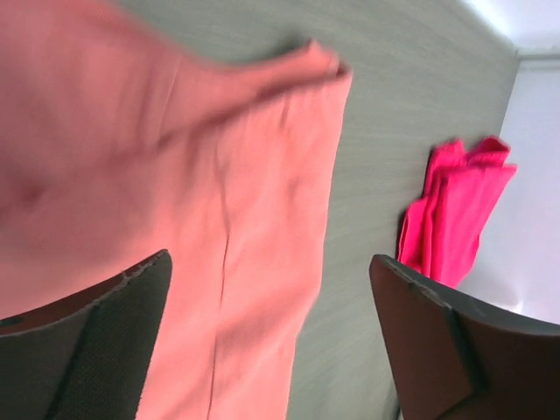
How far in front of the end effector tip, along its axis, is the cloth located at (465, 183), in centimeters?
Approx. 20.5 centimeters.
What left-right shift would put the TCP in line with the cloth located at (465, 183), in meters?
From here, 0.228 meters to the right.
